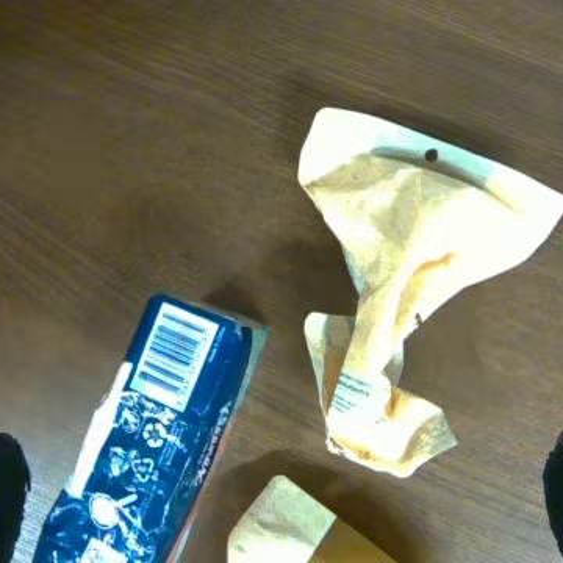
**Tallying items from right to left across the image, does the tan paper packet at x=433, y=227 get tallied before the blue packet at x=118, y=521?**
Yes.

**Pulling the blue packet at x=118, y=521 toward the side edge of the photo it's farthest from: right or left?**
Right.

